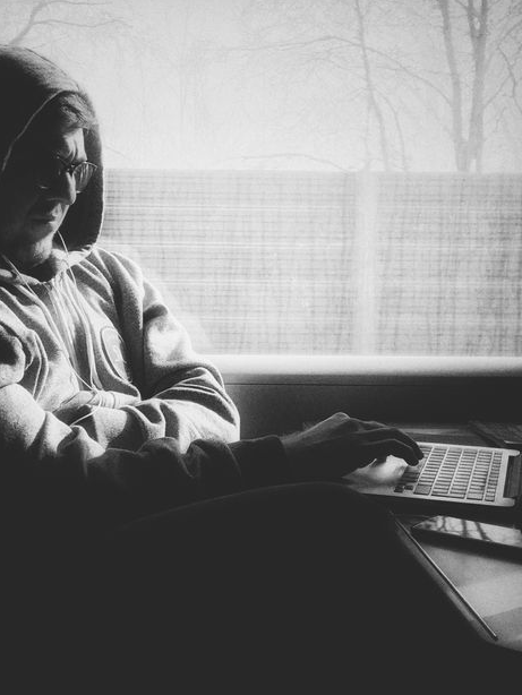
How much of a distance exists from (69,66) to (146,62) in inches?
6.0

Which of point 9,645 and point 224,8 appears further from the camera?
point 224,8

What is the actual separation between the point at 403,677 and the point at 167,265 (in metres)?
1.00

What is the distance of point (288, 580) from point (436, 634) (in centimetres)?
16

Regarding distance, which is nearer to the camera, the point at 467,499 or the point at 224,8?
the point at 467,499

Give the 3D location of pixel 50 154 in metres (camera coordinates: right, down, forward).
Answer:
(-0.33, -0.30, 1.26)

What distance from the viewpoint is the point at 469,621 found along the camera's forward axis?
0.80 m

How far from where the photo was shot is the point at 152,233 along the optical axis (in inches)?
66.4

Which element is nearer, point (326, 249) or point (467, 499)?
point (467, 499)

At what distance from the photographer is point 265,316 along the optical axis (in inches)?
68.2

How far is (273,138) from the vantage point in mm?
1689

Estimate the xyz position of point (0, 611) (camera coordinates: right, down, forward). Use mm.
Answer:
(-295, 299, 913)

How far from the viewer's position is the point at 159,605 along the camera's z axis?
90cm

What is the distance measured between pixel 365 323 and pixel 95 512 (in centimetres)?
84

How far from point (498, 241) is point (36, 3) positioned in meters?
1.04

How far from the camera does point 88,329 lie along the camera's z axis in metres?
1.43

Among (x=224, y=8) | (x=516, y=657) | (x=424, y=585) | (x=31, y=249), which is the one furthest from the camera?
(x=224, y=8)

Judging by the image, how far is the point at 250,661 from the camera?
92cm

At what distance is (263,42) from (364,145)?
0.29 m

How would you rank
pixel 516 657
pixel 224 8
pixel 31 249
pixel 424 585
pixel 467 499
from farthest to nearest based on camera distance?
pixel 224 8, pixel 31 249, pixel 467 499, pixel 424 585, pixel 516 657

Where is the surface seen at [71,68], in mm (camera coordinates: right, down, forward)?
(-377, -555, 1621)

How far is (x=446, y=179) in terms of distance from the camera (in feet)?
5.70

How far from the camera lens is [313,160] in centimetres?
170
